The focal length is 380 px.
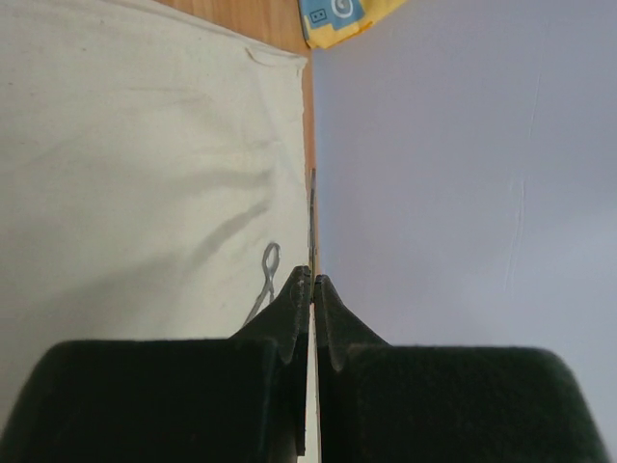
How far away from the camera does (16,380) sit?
10.9cm

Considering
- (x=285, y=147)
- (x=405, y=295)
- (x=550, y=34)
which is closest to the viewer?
(x=285, y=147)

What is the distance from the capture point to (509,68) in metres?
0.387

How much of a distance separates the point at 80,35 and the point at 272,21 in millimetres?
206

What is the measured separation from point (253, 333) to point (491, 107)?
411 millimetres

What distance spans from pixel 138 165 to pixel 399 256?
0.384 metres

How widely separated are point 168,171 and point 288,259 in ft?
0.640

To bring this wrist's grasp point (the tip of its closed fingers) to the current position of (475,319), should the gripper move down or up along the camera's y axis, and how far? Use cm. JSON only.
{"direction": "down", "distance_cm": 9.3}

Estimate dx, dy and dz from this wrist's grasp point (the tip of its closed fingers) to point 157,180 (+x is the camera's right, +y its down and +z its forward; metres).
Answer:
(-0.069, -0.042, 0.017)

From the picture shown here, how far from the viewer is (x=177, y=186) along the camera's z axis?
18.1cm

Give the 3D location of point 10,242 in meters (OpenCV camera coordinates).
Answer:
(-0.086, 0.002, 0.105)

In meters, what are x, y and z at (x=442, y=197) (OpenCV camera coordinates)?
(0.152, -0.045, 0.449)

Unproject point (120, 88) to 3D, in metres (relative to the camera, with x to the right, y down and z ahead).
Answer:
(-0.074, -0.056, 0.142)

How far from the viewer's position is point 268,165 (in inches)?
11.62

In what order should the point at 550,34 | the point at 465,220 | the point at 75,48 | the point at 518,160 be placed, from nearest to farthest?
the point at 75,48 → the point at 550,34 → the point at 518,160 → the point at 465,220

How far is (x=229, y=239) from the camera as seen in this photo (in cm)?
23.7

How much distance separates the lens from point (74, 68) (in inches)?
4.85

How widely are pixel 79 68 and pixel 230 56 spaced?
0.114 meters

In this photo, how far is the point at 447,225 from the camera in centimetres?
45.9

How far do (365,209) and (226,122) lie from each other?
0.278 meters

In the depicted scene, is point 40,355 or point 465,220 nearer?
point 40,355

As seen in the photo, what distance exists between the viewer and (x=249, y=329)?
8.8cm

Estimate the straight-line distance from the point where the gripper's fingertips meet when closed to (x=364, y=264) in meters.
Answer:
0.360

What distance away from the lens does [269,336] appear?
0.083m

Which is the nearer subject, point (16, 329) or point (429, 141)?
point (16, 329)

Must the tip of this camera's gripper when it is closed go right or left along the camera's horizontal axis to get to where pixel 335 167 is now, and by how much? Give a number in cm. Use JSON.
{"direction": "right", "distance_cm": 2.6}

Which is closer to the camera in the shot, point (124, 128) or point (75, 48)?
point (75, 48)
